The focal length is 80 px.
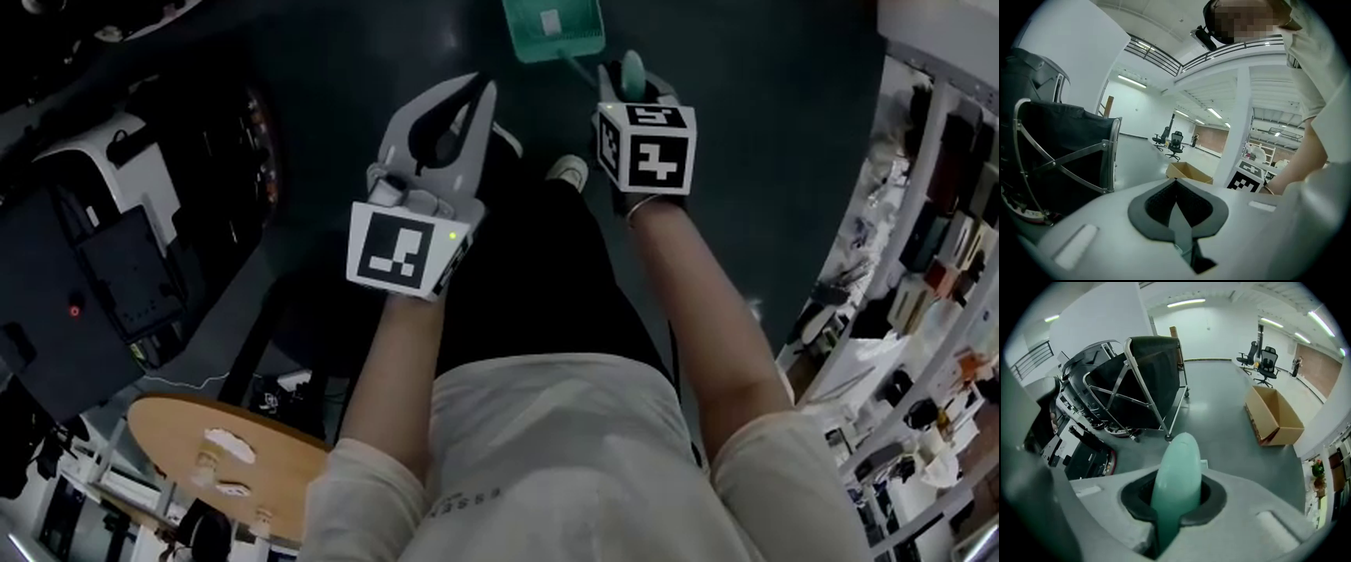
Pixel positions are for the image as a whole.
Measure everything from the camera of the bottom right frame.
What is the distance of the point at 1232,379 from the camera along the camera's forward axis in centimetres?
146.5

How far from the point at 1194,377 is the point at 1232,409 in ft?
3.868

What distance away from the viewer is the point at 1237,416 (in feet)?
2.765

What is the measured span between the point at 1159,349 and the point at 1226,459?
0.946 m

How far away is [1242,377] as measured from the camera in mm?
1516

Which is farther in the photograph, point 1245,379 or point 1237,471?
point 1245,379

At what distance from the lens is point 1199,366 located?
2.249 m

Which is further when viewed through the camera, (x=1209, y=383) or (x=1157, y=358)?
(x=1209, y=383)

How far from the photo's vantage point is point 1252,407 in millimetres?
684

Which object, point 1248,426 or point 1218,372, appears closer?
point 1248,426

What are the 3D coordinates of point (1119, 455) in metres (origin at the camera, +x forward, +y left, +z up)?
(0.803, 0.656, -0.373)

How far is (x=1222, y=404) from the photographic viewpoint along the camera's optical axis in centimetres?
101.6

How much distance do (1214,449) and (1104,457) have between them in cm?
106.3

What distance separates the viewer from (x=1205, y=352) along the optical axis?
2.624m

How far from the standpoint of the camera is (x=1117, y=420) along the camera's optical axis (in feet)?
2.221

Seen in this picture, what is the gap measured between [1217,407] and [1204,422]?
1.028ft

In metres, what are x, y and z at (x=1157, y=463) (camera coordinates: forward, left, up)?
(0.703, 0.178, -0.374)

